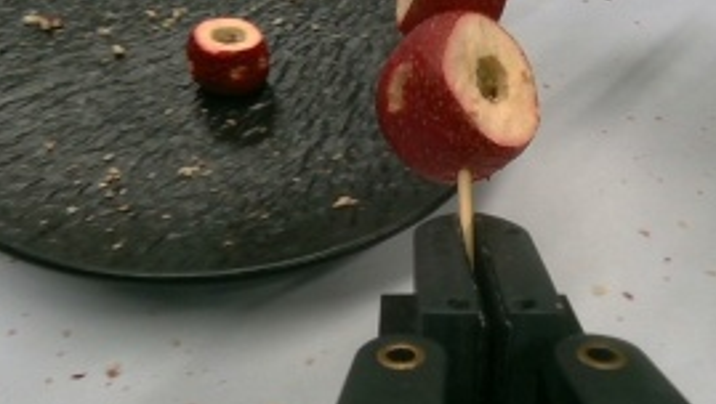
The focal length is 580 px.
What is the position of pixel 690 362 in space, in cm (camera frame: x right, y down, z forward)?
(10.0, 4.8, 16.3)

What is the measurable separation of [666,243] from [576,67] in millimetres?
109

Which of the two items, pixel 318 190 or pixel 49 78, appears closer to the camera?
pixel 318 190

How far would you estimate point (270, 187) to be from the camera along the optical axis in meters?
0.193

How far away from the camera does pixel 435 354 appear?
7.0 centimetres

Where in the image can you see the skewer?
(464, 205)

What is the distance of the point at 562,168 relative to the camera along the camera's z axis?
0.221m

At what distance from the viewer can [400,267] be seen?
0.186m

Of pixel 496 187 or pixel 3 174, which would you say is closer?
pixel 3 174

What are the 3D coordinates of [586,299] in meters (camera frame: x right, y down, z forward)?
(0.073, 0.031, 0.178)

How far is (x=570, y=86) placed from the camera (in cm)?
26.0

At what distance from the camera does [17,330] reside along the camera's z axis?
16.7cm

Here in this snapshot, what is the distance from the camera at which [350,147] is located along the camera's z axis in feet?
0.680

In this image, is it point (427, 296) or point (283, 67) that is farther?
point (283, 67)

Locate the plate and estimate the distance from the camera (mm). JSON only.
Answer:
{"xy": [43, 192], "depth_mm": 182}

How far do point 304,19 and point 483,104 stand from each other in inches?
7.86

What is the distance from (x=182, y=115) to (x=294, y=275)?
0.079 meters

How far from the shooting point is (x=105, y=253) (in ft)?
0.526

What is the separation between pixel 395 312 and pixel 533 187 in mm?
142
